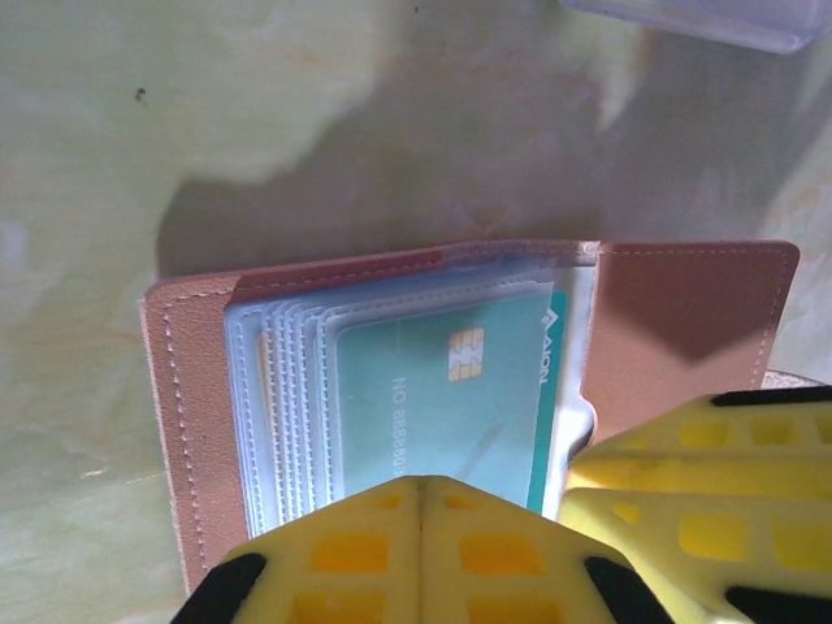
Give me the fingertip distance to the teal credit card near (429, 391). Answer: Approx. 16 mm.
